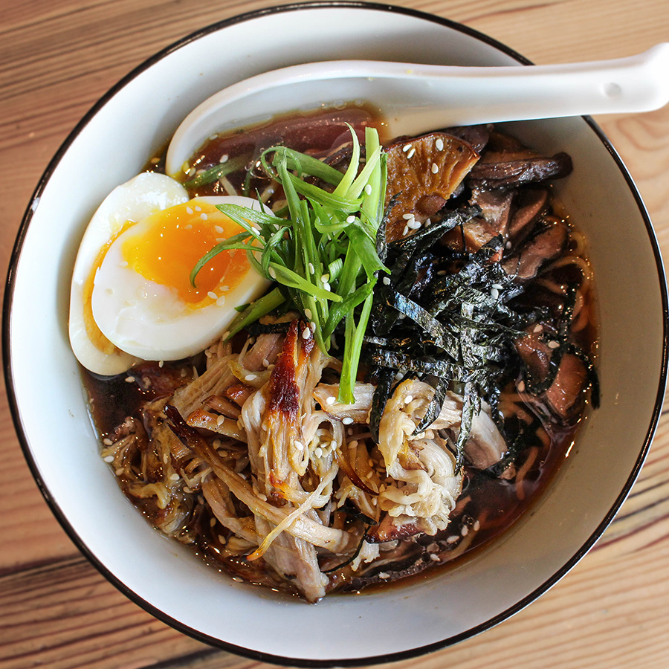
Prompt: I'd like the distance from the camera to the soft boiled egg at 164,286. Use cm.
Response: 21.0 cm

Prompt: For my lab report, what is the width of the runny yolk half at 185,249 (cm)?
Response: 2.8 cm

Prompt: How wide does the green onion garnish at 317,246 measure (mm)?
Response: 43 mm

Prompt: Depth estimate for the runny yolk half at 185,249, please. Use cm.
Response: 21.2 cm

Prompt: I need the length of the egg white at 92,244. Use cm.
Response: 5.9 cm

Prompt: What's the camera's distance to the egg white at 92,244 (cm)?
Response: 21.1 cm

